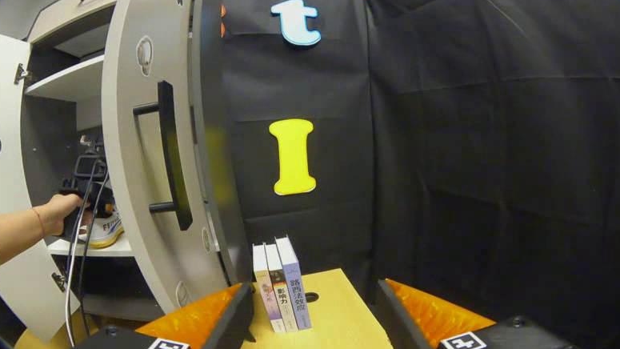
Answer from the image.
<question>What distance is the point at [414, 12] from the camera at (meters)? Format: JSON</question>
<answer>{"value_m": 0.724}</answer>
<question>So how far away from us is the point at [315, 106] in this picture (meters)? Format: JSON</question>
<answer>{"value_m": 0.993}</answer>
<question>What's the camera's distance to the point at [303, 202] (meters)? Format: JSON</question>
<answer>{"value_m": 1.036}</answer>
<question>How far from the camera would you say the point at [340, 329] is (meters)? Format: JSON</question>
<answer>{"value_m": 0.552}</answer>
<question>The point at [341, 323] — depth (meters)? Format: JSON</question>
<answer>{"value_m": 0.576}</answer>
